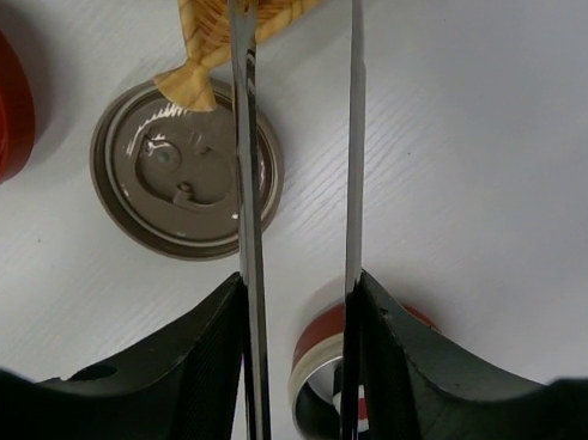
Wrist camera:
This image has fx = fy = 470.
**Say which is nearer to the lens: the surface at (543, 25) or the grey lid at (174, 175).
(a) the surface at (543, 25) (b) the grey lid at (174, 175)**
(a)

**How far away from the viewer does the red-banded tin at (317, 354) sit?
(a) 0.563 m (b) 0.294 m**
(b)

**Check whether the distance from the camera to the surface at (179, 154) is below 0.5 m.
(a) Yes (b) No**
(a)

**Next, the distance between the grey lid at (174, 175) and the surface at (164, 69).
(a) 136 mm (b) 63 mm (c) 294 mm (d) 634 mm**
(b)

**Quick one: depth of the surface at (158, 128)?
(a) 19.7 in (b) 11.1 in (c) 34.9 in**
(b)

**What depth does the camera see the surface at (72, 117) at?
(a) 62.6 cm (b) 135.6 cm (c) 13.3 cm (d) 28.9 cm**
(d)

